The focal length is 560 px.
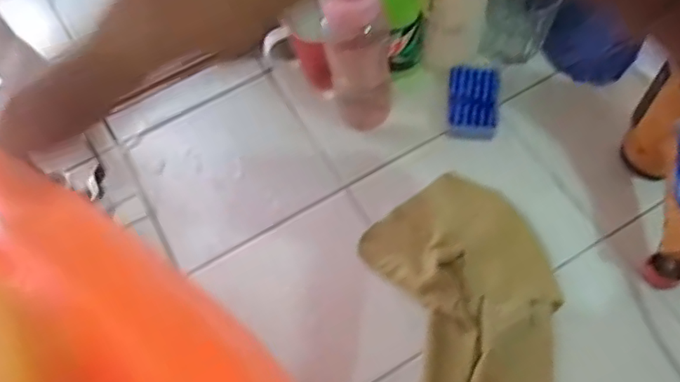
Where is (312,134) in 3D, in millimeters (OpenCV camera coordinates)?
(-31, -67, 675)

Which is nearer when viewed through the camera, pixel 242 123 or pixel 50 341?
pixel 50 341

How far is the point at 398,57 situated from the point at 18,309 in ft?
1.836

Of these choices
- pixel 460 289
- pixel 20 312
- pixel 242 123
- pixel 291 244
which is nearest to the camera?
pixel 20 312

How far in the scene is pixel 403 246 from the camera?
590 mm

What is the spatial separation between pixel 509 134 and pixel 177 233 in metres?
0.393

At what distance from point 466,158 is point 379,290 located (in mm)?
182

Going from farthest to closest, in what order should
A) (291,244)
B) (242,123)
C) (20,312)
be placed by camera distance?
1. (242,123)
2. (291,244)
3. (20,312)

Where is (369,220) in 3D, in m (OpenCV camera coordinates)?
(0.034, 0.033, 0.615)

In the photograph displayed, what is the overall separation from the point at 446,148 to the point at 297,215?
0.187 metres

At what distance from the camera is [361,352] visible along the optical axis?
1.839ft

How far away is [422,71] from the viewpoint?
2.297 ft

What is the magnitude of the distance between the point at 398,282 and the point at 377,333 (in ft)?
0.192

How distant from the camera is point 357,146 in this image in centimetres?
65.9

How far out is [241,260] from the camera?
0.609 m

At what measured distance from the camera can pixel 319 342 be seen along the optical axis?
56.9 centimetres

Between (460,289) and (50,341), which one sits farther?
(460,289)

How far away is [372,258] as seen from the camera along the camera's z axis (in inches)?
23.24

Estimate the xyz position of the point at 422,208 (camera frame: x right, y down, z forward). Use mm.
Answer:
(91, 19, 601)

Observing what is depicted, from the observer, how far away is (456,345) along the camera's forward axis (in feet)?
1.706

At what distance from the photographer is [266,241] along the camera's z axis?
0.622 m

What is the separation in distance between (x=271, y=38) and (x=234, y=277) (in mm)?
290

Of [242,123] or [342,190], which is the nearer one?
[342,190]
